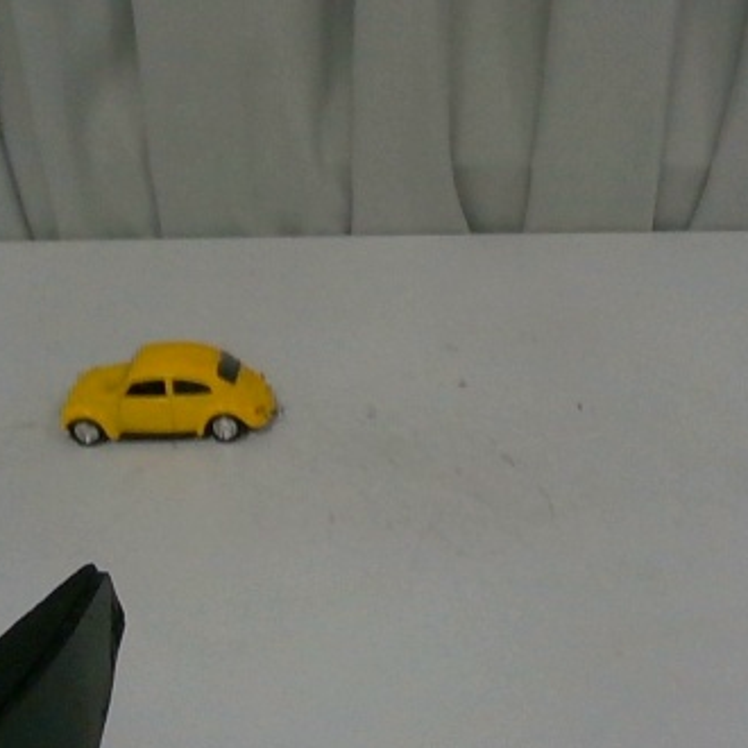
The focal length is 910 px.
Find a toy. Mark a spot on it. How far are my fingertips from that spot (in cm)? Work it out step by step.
Where the fingertips would meet: at (438, 571), depth ~ 10.0 cm
Toy: at (182, 391), depth ~ 47.2 cm
Ahead = object depth - fingertip depth = 47.2 - 10.0 = 37.2 cm
Right of the fingertips ~ -10.5 cm
Down from the fingertips ~ -1.1 cm
Distance = sqrt(ahead**2 + right**2 + down**2) = sqrt(37.2**2 + (-10.5)**2 + (-1.1)**2) = 38.7 cm
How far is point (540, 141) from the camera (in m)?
0.651
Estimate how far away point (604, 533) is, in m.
0.446
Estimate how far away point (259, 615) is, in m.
0.405
